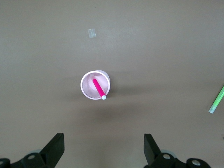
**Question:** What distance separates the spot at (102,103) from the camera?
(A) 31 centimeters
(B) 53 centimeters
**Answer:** B

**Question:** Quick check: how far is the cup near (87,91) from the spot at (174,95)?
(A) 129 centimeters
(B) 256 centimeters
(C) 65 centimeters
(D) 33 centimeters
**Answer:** D

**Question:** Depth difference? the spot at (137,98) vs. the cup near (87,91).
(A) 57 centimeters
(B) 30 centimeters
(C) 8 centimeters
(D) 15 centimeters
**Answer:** C

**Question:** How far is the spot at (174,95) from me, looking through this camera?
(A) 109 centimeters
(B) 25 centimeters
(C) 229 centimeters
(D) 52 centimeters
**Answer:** D

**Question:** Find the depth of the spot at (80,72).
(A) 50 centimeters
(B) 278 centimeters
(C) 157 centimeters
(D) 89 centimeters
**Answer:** A

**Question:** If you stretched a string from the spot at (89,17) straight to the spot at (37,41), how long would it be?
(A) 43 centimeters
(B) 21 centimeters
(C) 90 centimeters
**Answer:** B

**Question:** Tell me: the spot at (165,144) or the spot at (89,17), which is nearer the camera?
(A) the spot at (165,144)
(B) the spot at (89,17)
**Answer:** B

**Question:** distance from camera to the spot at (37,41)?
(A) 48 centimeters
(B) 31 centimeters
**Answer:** A

